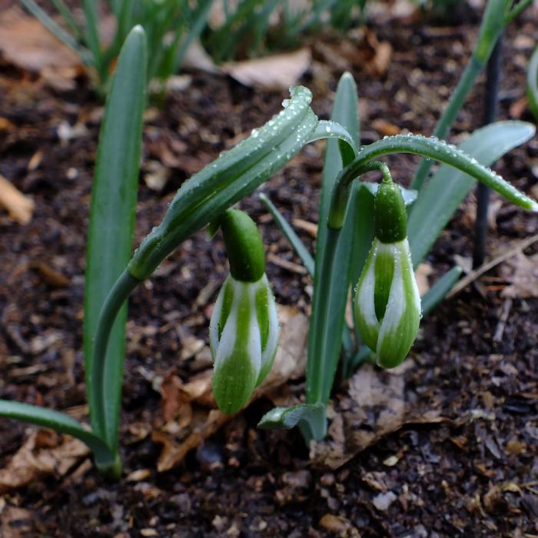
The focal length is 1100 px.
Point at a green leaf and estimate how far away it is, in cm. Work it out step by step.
Location: (114, 226)
Edge pixels: (99, 432), (133, 29)
Apparent size = √((133 − 99)² + (432 − 29)²) = 404 px
True size ≈ 7.3 cm
Distance = focal length × true size ÷ apparent size = 1100 × 7.3 ÷ 404 = 19.9 cm
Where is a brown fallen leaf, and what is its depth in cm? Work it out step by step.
Location: (204, 395)
Edge pixels: (154, 441), (307, 330)
Apparent size = √((307 − 154)² + (441 − 330)²) = 189 px
True size ≈ 3.7 cm
Distance = focal length × true size ÷ apparent size = 1100 × 3.7 ÷ 189 = 21.5 cm
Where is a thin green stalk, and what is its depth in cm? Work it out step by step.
Location: (322, 320)
Edge pixels: (323, 436), (330, 228)
Apparent size = √((330 − 323)² + (436 − 228)²) = 208 px
True size ≈ 3.5 cm
Distance = focal length × true size ÷ apparent size = 1100 × 3.5 ÷ 208 = 18.5 cm
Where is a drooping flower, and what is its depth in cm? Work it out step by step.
Location: (243, 317)
Edge pixels: (238, 410), (246, 214)
Apparent size = √((246 − 238)² + (410 − 214)²) = 196 px
True size ≈ 2.8 cm
Distance = focal length × true size ÷ apparent size = 1100 × 2.8 ÷ 196 = 15.7 cm
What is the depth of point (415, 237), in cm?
20.9
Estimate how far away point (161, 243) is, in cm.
15.7
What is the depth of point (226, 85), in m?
0.321
